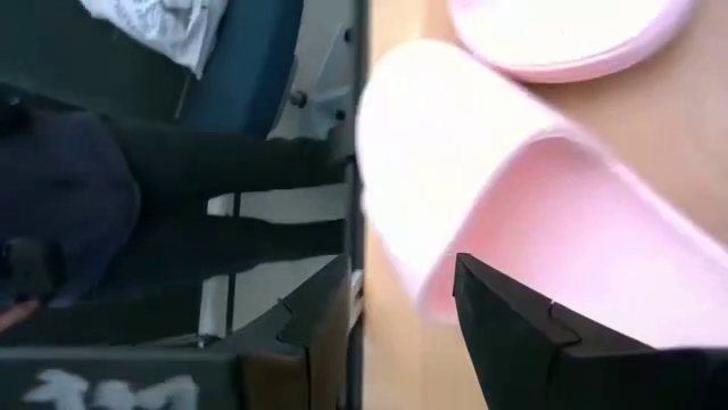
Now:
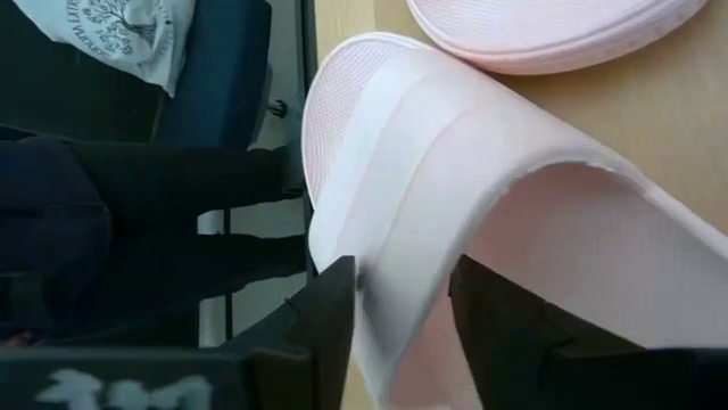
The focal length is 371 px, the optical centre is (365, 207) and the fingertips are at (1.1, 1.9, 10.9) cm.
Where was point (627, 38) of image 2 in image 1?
[622, 58]
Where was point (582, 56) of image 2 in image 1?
[587, 70]
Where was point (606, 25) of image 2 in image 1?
[608, 49]
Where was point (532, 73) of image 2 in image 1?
[548, 82]
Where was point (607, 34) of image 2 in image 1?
[608, 55]
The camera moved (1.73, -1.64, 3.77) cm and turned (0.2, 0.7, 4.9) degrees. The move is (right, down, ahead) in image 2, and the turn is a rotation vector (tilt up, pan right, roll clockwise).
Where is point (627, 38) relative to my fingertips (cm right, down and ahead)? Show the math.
In image 1: (622, 58)
Lens distortion: small
Without the rotation = (622, 58) rotated by (-0.2, -0.7, -4.9) degrees = (602, 40)
Parallax in x = 602 − 627 = -25 px
Pixels from centre = 602 − 365 = 237 px
Depth = (focal length × move right − pixels from centre × move ahead) / parallax = (371 × 1.73 − 237 × 3.77) / (-25) = (641.83 − 893.49) / (-25) = -251.66 / (-25) = 10.1 cm
Right of the camera = (x − centre x) × depth / focal length = (627 − 365) × 10.1 / 371 = 7.1 cm
Down from the camera = (y − centre y) × depth / focal length = (38 − 207) × 10.1 / 371 = -4.6 cm
Offset = (right, down, depth) − fingertips = (7.1, -4.6, 10.1) − (1.1, 1.9, 10.9) = (6.0, -6.5, -0.8) cm
Between the fingers? no
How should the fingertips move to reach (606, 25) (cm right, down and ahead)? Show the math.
In image 1: (608, 49)
Lens distortion: small
Without the rotation = (608, 49) rotated by (-0.2, -0.7, -4.9) degrees = (587, 32)
Parallax in x = 587 − 606 = -19 px
Pixels from centre = 587 − 365 = 222 px
Depth = (focal length × move right − pixels from centre × move ahead) / parallax = (371 × 1.73 − 222 × 3.77) / (-19) = (641.83 − 836.94) / (-19) = -195.11 / (-19) = 10.3 cm
Right of the camera = (x − centre x) × depth / focal length = (606 − 365) × 10.3 / 371 = 6.7 cm
Down from the camera = (y − centre y) × depth / focal length = (25 − 207) × 10.3 / 371 = -5.1 cm
Offset = (right, down, depth) − fingertips = (6.7, -5.1, 10.3) − (1.1, 1.9, 10.9) = (5.6, -7.0, -0.6) cm
Between the fingers? no
